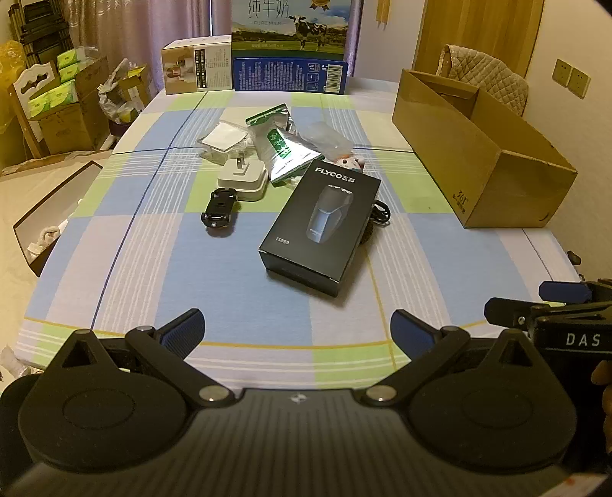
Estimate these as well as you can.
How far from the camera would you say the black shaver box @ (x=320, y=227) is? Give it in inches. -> 10.3 in.
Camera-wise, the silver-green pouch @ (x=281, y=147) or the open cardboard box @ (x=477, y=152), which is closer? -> The open cardboard box.
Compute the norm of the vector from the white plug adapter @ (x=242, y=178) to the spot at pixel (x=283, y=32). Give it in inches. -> 17.4 in.
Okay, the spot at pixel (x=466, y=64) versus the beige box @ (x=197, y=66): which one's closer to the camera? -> The beige box @ (x=197, y=66).
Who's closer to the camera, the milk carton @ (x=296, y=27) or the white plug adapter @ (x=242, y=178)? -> The white plug adapter.
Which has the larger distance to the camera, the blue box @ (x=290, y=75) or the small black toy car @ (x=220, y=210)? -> The blue box.
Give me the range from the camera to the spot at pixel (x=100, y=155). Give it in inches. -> 35.8 in.
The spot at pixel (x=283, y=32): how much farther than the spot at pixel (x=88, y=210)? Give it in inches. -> 7.5 in.
